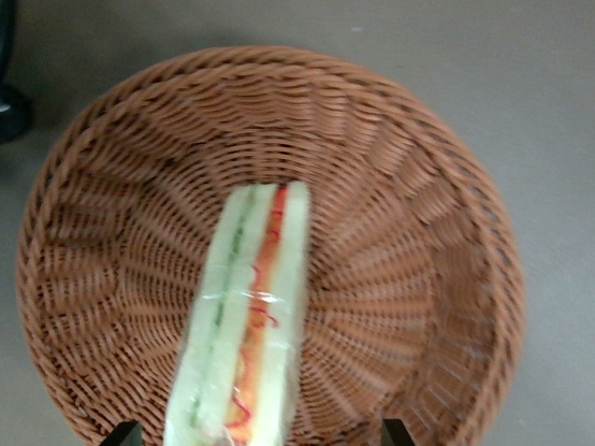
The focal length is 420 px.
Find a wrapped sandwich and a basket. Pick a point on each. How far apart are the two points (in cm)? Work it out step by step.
Wrapped sandwich: at (243, 341), depth ≈ 19.1 cm
Basket: at (424, 267), depth ≈ 26.2 cm
Offset across the image ≈ 10.6 cm
Depth offset = 26.2 - 19.1 = 7.1 cm
Straight-line distance = √(offset across the image² + depth offset²) = √(10.6² + 7.1²) = 12.8 cm
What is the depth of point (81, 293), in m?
0.269
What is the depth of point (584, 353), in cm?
28.0
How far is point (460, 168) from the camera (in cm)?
20.8
